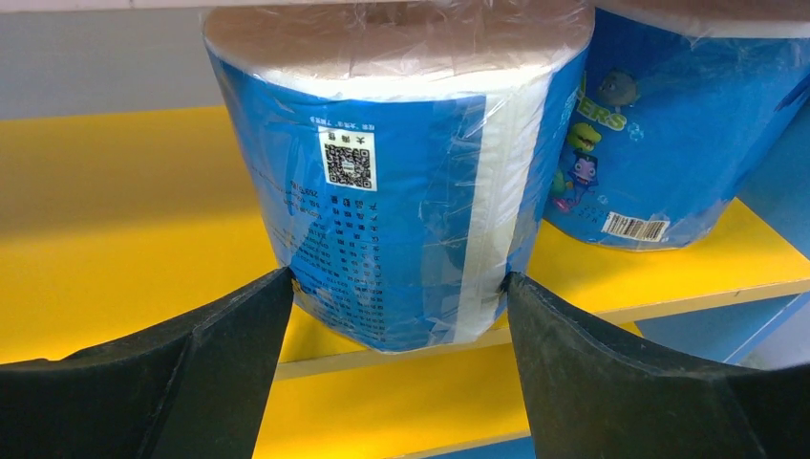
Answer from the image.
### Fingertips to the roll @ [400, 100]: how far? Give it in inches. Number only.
3

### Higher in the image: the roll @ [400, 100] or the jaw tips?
the roll @ [400, 100]

